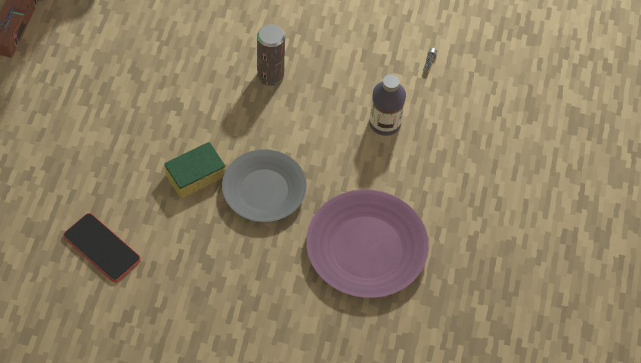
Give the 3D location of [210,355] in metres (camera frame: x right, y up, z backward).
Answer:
(-0.190, -0.299, -2.198)

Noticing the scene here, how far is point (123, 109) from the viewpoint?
8.047 ft

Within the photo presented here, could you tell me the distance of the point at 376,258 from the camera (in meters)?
2.303

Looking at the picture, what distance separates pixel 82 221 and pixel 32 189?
0.123 metres

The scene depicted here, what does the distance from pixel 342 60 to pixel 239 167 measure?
1.081 ft

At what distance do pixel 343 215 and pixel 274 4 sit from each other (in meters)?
0.513

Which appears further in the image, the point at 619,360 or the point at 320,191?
the point at 320,191

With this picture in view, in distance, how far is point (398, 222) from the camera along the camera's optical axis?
2.337 m

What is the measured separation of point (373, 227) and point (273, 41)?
39.4 centimetres

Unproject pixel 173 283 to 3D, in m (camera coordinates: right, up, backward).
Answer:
(-0.261, -0.182, -2.265)

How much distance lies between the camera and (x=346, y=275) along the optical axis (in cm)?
227.9

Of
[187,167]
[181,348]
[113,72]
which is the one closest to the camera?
[181,348]

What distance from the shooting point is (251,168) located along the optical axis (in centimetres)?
238.7

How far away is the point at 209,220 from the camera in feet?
7.659

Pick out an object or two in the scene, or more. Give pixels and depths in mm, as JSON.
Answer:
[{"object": "phone", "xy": [102, 247], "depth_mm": 2288}]

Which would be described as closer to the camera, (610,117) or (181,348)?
(181,348)

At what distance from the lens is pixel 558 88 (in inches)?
99.15

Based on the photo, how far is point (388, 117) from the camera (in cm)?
239.1
